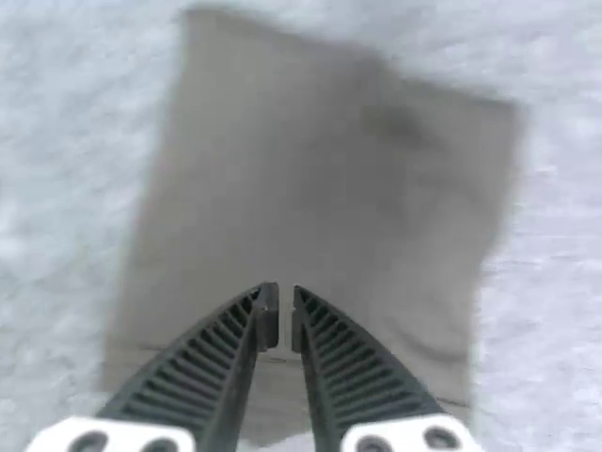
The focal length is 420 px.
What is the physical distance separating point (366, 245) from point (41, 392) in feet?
0.52

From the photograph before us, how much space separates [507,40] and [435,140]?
67 mm

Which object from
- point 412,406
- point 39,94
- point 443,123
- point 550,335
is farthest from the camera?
point 550,335

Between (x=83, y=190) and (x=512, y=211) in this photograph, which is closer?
(x=83, y=190)

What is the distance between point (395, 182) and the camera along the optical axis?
0.21 metres

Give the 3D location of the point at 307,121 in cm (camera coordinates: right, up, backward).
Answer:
(-0.1, 4.9, -19.9)

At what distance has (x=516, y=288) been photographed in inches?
9.14

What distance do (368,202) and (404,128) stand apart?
0.04m

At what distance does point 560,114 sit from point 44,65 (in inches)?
9.89

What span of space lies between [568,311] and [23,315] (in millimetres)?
274

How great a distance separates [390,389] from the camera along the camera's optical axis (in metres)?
0.09

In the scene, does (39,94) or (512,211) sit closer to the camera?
(39,94)

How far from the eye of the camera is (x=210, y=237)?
192 mm

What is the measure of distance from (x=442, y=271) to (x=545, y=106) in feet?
0.34

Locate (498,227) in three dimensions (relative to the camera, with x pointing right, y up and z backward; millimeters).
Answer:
(100, -1, -227)

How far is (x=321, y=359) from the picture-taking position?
99 millimetres

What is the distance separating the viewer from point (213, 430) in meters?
0.08

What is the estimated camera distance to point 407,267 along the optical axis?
0.22 meters

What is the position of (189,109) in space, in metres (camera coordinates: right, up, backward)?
(-0.053, 0.051, -0.187)

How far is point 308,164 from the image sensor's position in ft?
0.66

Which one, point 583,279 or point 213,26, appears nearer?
point 213,26

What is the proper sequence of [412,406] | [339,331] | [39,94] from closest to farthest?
[412,406]
[339,331]
[39,94]

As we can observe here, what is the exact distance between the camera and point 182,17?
184mm
